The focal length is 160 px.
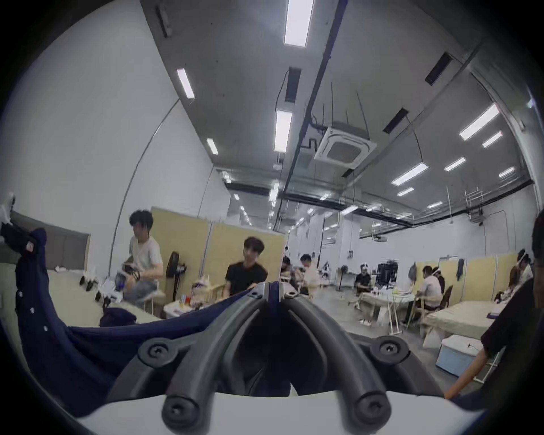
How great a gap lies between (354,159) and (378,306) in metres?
3.308

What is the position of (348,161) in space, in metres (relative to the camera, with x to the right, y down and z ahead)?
(1.698, -1.255, 3.176)

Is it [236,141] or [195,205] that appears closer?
[195,205]

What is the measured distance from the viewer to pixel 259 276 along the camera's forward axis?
1.554 metres

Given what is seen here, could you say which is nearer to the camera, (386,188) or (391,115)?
(391,115)

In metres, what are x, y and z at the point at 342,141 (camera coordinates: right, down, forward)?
(1.344, -1.447, 2.658)

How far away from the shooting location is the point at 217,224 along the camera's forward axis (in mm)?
2059

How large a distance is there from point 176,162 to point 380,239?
30.680 feet

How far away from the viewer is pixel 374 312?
112.22 inches

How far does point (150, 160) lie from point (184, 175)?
1.022m

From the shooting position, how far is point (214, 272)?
6.259ft

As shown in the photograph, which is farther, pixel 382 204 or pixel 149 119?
pixel 382 204

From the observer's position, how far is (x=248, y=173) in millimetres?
7483

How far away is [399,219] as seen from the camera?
23.845 feet

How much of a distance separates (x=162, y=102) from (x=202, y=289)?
2.582 meters

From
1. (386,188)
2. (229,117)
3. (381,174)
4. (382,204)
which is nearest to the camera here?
(229,117)

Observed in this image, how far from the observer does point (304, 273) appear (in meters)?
3.051

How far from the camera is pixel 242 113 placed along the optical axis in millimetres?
4612

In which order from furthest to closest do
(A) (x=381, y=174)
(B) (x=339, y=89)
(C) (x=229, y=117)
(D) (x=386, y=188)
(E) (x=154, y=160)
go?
(D) (x=386, y=188) > (A) (x=381, y=174) > (C) (x=229, y=117) > (B) (x=339, y=89) > (E) (x=154, y=160)

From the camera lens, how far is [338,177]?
745.6 cm

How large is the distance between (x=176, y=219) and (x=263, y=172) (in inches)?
239.90

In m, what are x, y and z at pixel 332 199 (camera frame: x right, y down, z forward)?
(2.954, -0.880, 7.448)

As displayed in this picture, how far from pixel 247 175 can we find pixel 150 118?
6.025m
